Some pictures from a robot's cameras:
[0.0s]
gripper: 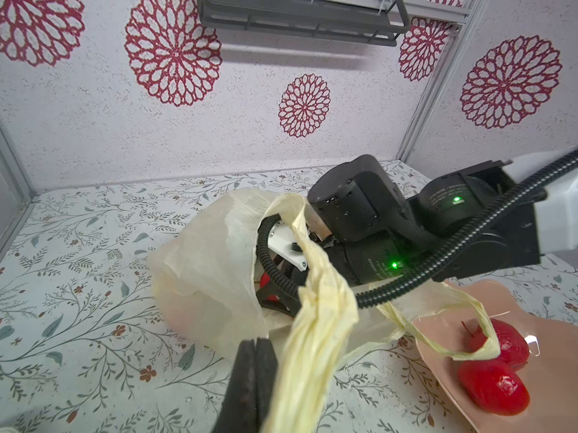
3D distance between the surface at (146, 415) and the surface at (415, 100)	41.9 in.
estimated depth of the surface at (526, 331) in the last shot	16.3 in.
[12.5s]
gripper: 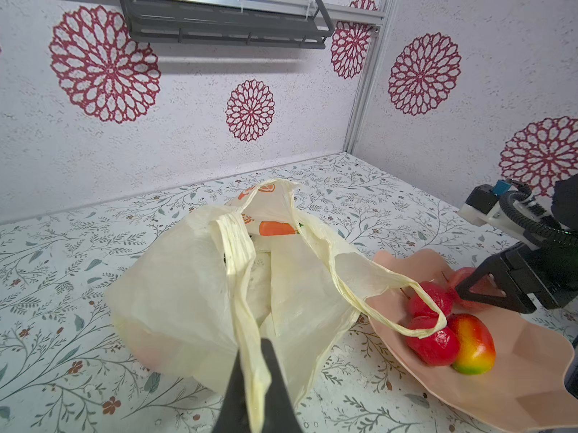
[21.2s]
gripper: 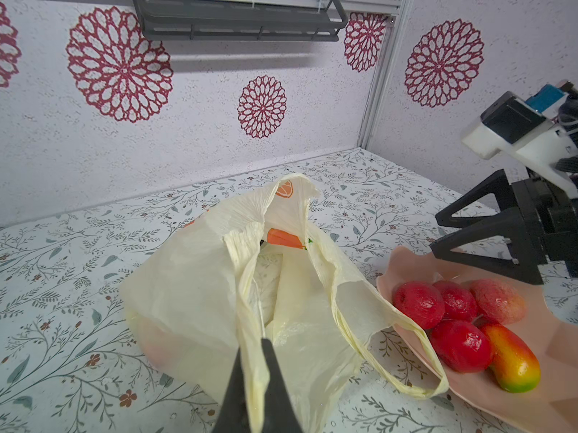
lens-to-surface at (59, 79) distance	16.7 in.
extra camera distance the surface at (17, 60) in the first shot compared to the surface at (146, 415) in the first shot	5.3 in.
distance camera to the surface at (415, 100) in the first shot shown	35.7 in.
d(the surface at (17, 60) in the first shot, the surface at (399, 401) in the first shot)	32.1 in.
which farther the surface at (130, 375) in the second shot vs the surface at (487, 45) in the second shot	The surface at (487, 45) in the second shot.
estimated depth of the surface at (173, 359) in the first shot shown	11.9 in.
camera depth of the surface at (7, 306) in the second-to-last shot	12.7 in.
